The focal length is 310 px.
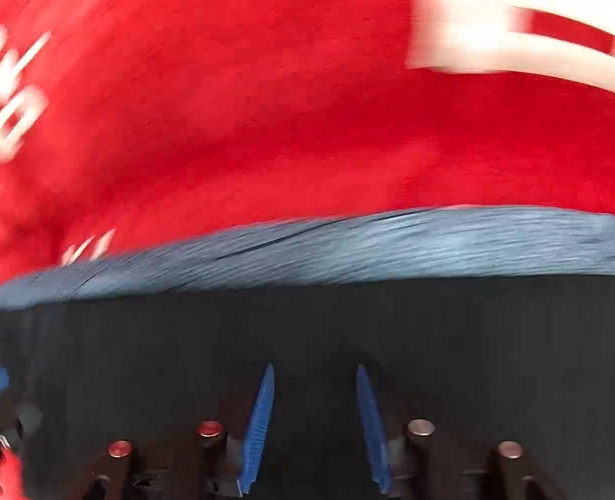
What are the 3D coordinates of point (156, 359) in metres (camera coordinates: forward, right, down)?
(0.173, -0.099, 0.068)

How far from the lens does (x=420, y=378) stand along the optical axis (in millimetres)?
131

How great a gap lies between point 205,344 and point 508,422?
17.2 cm

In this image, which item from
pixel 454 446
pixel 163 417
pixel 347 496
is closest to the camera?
pixel 454 446

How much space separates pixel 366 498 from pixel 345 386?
0.059m

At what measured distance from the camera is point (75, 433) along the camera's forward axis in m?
0.161

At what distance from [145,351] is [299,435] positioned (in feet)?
0.390

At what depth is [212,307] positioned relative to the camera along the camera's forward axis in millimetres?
180

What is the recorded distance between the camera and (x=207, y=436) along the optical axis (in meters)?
0.069

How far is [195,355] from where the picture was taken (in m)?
0.167

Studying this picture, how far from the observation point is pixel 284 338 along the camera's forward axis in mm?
159

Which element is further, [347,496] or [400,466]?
[347,496]

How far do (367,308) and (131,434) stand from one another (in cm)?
17.3

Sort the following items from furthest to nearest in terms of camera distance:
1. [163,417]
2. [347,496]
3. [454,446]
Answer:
[163,417], [347,496], [454,446]

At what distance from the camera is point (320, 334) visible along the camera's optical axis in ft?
0.509

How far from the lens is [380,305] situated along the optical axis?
0.155 metres

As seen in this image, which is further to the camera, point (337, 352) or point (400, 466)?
point (337, 352)

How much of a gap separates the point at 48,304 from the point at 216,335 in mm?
237

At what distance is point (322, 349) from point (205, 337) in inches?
2.86

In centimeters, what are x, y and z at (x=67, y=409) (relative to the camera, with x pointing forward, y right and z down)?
(17.4, -20.7, 12.5)

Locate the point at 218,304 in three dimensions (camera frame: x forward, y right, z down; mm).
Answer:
(180, -54, 32)

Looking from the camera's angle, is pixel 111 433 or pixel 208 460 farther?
pixel 111 433

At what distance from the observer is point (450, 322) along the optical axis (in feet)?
0.462
